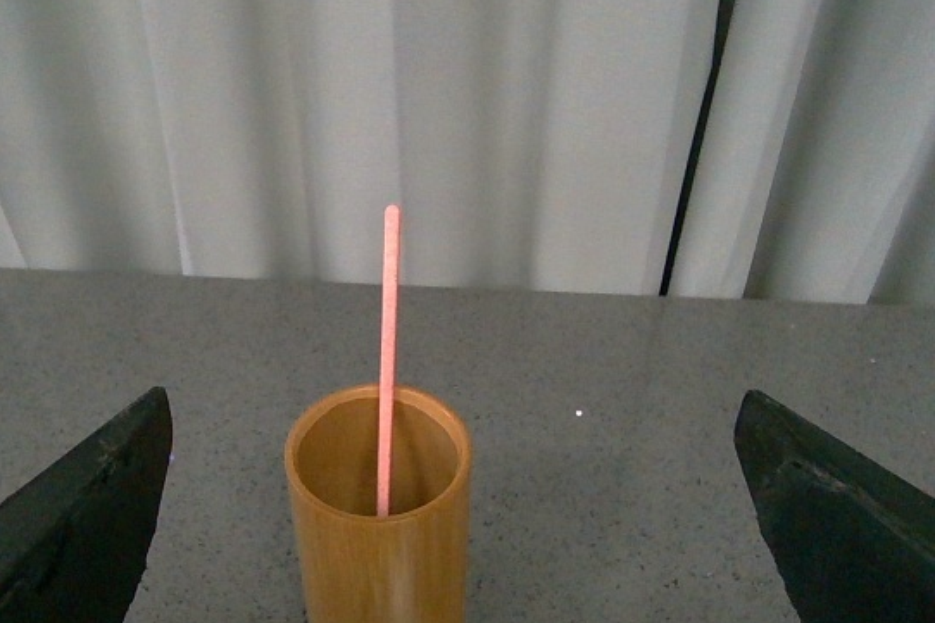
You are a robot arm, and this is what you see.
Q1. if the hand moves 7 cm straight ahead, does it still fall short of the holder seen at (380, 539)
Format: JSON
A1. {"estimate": true}

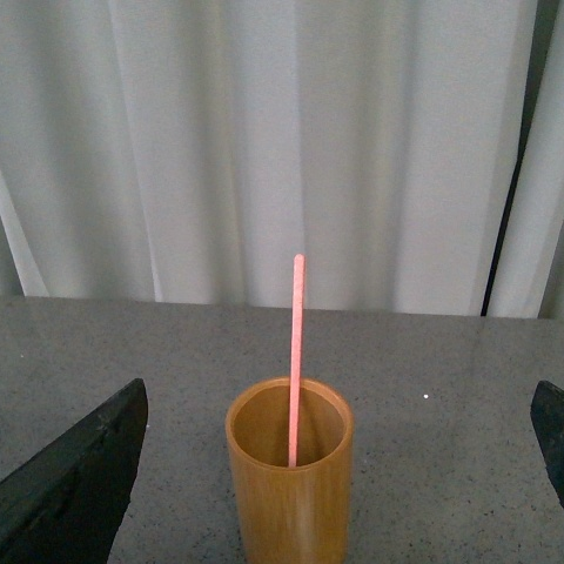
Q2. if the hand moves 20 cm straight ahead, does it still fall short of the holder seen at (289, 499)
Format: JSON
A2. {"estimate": false}

